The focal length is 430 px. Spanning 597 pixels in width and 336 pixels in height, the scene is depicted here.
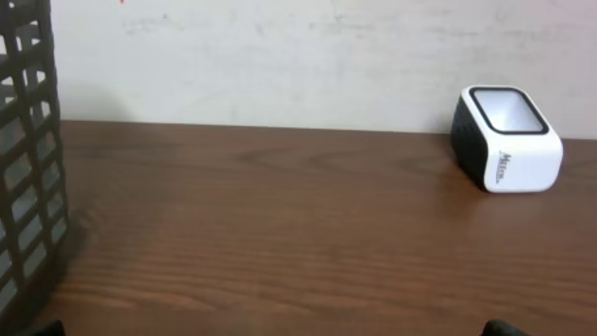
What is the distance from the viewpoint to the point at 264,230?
1.322 ft

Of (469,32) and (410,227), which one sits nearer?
(410,227)

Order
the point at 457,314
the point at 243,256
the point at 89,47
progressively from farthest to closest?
the point at 89,47
the point at 243,256
the point at 457,314

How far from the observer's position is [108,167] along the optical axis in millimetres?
489

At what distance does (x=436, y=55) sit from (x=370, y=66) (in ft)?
0.28

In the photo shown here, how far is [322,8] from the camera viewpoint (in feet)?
1.80

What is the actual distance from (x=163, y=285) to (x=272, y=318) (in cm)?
9.3

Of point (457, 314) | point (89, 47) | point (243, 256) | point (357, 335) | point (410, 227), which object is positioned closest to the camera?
point (357, 335)

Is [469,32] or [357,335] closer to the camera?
[357,335]

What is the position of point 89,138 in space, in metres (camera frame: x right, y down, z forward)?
(-0.279, -0.039, 0.554)

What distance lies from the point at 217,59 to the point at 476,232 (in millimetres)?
379

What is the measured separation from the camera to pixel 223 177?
0.48 m

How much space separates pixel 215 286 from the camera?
0.33 metres

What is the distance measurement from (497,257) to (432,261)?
0.06 m

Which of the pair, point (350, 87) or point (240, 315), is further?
point (350, 87)

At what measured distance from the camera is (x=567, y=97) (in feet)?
2.05

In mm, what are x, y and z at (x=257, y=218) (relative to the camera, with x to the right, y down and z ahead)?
(-41, 50, 420)

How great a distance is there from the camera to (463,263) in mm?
380

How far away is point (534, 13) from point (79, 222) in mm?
592

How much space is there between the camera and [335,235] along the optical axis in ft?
1.32

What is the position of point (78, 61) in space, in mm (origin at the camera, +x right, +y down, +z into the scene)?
(-294, -142, 556)

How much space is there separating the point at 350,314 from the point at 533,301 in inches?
5.91

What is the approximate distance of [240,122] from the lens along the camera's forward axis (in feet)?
2.01
